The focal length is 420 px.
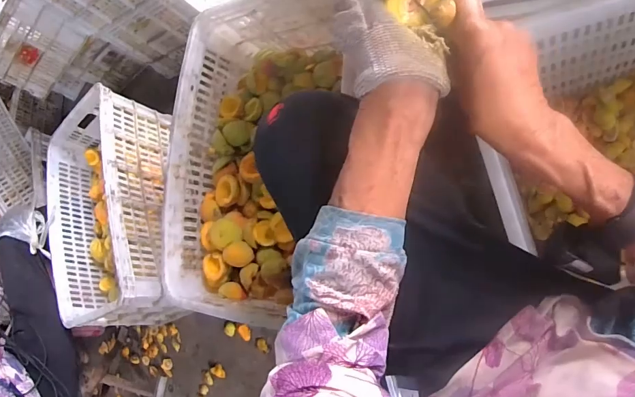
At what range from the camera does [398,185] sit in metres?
0.296

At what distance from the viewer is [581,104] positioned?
0.559 m

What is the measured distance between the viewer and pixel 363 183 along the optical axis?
0.295m

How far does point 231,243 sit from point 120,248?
25.9cm

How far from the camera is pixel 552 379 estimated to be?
0.900 feet

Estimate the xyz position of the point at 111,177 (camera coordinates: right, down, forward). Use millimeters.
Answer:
(-436, -22, 802)

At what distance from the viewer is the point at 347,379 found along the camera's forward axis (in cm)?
27.3

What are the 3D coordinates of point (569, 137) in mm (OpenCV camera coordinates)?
(178, -40, 258)

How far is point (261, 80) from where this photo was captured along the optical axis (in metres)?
0.741

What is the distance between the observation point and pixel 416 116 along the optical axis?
28.2 cm

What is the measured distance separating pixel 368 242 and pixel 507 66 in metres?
0.160

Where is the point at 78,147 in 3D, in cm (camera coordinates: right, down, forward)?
(-66.8, -9.7, 100.9)

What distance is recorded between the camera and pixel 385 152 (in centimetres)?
28.6

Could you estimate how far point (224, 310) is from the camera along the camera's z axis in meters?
0.659
